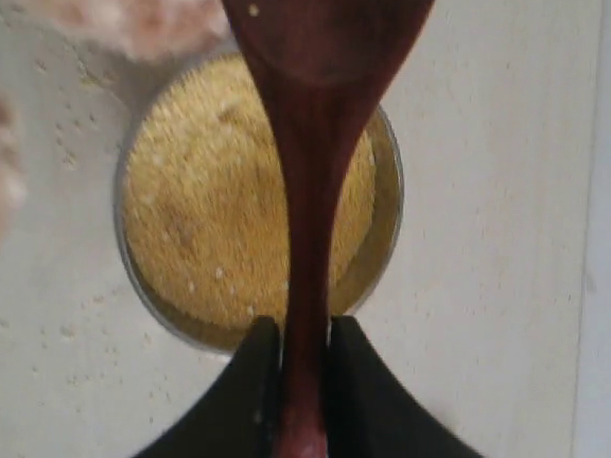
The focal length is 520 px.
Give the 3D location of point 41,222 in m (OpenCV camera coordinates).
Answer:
(-0.126, -0.003, 0.253)

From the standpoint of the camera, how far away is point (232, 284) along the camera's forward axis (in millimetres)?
254

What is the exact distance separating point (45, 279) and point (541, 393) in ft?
1.285

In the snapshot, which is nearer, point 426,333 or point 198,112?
point 198,112

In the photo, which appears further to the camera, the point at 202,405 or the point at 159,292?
the point at 159,292

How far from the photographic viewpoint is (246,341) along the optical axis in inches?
4.05

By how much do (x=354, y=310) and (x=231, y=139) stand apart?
0.338 ft

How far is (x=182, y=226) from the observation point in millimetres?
239

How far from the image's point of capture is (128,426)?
29.4 cm

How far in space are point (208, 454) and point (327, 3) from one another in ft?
0.242

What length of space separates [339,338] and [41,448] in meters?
0.242

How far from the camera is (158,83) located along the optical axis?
0.261 meters

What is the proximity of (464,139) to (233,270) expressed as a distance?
18.9 cm

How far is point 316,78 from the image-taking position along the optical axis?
9.2 centimetres

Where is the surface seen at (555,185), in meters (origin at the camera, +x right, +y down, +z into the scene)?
(0.189, -0.033, 0.398)

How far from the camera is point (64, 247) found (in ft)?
0.852

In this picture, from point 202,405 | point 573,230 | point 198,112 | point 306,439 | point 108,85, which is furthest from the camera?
point 573,230

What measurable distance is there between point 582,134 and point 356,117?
0.368 meters

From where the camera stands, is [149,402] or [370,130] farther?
[149,402]

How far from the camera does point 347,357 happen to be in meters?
0.097

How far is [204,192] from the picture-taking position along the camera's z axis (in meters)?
0.241

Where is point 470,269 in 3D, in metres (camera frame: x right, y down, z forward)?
(0.120, 0.030, 0.381)

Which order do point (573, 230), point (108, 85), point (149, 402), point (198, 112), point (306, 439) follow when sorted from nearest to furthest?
point (306, 439), point (198, 112), point (108, 85), point (149, 402), point (573, 230)
